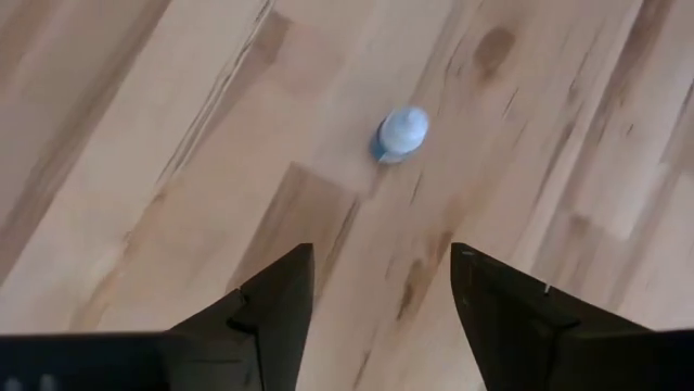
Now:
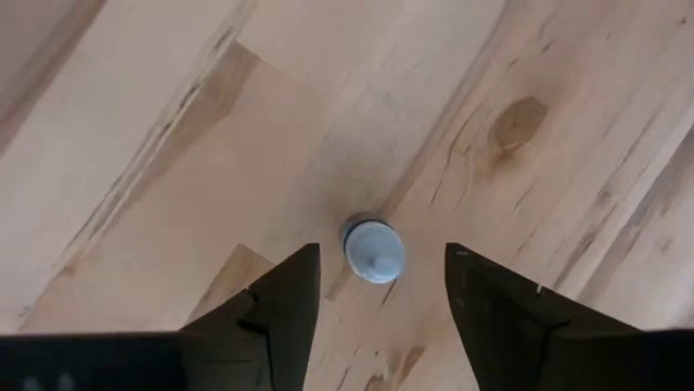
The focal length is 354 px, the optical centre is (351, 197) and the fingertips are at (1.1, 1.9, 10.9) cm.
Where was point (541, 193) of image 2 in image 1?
[523, 97]
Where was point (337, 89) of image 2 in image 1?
[353, 37]
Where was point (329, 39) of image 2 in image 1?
[342, 2]
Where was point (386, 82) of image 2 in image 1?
[389, 28]
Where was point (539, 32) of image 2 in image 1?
out of view
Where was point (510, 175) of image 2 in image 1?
[496, 85]
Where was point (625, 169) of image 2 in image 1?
[584, 72]
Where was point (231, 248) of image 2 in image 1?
[286, 166]
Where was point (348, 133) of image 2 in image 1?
[366, 67]
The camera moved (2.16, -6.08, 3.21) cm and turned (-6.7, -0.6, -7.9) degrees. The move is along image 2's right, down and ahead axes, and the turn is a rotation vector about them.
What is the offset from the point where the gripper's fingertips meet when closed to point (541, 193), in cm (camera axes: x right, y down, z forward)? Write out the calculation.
In image 1: (523, 97)
Lens distortion: small
With the camera's turn undone = (523, 97) rotated by (6.7, 0.6, 7.9) degrees = (550, 76)
Parallax in y = 76 - 193 = -117 px
Pixels from centre = 76 - 197 = -121 px
Depth = (focal length * move down - pixels from centre * move ahead) / parallax = (354 * (-6.08) - (-121) * 3.21) / (-117) = (-2152.32 - (-388.41)) / (-117) = -1763.91 / (-117) = 15.1 cm
Right of the camera = (x - centre x) * depth / focal length = (541 - 351) * 15.1 / 354 = 8.1 cm
Down from the camera = (y - centre y) * depth / focal length = (193 - 197) * 15.1 / 354 = -0.2 cm
Offset = (right, down, depth) - fingertips = (8.1, -0.2, 15.1) - (1.1, 1.9, 10.9) = (7.0, -2.1, 4.2) cm
Between the fingers? no
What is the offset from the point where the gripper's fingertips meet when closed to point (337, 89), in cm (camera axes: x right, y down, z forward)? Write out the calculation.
In image 1: (353, 37)
Lens distortion: small
With the camera's turn undone = (353, 37) rotated by (6.7, 0.6, 7.9) degrees = (383, -14)
Parallax in y = -14 - 89 = -103 px
Pixels from centre = -14 - 197 = -211 px
Depth = (focal length * move down - pixels from centre * move ahead) / parallax = (354 * (-6.08) - (-211) * 3.21) / (-103) = (-2152.32 - (-677.31)) / (-103) = -1475.01 / (-103) = 14.3 cm
Right of the camera = (x - centre x) * depth / focal length = (337 - 351) * 14.3 / 354 = -0.6 cm
Down from the camera = (y - centre y) * depth / focal length = (89 - 197) * 14.3 / 354 = -4.4 cm
Offset = (right, down, depth) - fingertips = (-0.6, -4.4, 14.3) - (1.1, 1.9, 10.9) = (-1.7, -6.3, 3.4) cm
Between the fingers? no
